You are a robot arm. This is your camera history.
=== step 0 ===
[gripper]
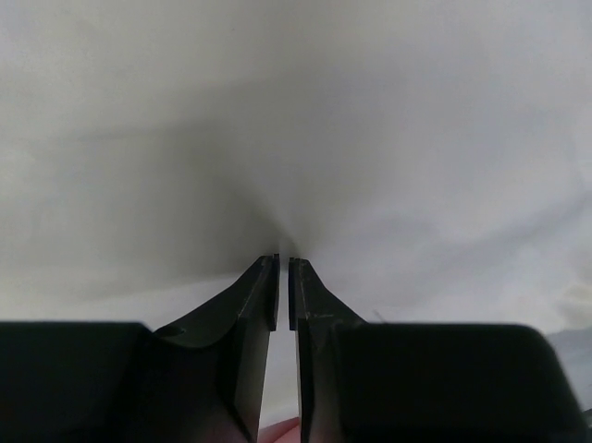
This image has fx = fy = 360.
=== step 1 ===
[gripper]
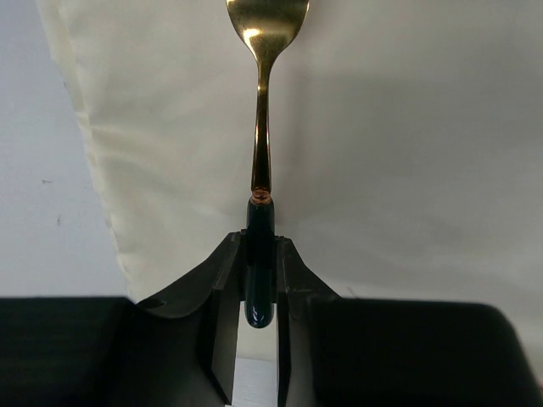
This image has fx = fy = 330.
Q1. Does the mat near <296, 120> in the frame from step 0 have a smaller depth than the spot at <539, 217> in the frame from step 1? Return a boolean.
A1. true

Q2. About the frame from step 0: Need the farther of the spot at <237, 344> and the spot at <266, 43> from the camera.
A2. the spot at <266, 43>

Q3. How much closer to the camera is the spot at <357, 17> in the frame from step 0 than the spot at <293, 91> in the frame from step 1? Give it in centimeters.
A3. 2.5 cm

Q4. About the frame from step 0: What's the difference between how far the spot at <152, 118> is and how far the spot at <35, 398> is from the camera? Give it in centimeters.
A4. 7.2 cm

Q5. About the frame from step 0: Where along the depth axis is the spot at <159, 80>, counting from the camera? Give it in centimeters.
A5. 9.8 cm

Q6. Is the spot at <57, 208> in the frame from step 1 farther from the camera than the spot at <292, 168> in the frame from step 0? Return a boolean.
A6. true

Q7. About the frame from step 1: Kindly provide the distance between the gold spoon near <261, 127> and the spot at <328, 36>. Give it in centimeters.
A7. 4.0 cm

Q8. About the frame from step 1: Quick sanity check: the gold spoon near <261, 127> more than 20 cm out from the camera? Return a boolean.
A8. false

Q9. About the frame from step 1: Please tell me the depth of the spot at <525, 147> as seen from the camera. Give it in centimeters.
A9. 12.8 cm

